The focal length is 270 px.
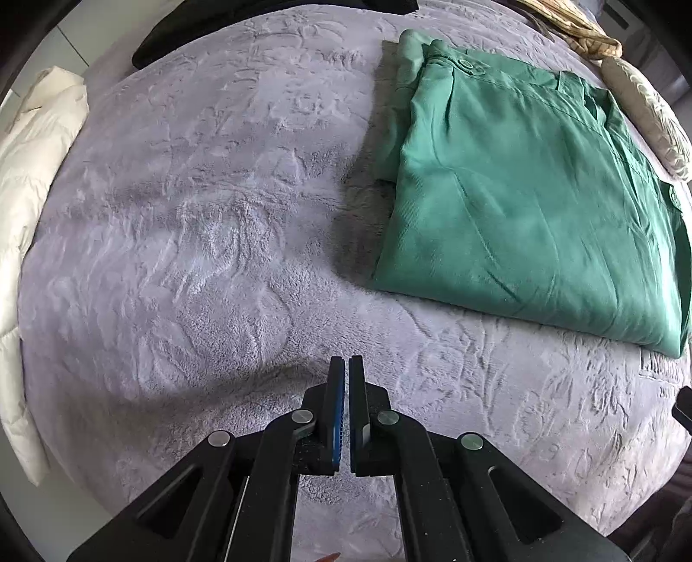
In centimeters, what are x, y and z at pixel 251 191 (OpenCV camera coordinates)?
(-16.8, -17.8, 42.9)

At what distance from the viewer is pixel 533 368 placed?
15.13 inches

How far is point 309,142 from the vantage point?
435 mm

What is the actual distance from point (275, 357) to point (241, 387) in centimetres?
7.8

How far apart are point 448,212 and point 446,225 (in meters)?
0.021

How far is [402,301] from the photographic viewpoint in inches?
15.89

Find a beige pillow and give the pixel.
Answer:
(649, 116)

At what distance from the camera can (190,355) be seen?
15.26 inches

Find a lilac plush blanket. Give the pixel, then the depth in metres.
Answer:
(194,225), 0.420 metres

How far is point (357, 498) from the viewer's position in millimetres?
372

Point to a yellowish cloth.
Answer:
(575, 30)

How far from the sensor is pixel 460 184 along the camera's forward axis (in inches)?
14.33

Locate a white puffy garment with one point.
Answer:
[30,207]

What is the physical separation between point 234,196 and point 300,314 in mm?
245

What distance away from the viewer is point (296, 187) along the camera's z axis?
0.433 m

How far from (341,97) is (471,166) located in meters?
0.293

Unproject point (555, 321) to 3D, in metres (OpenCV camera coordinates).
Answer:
(0.373, 0.054, 0.362)

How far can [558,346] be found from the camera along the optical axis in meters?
0.391

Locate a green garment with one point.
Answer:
[523, 190]
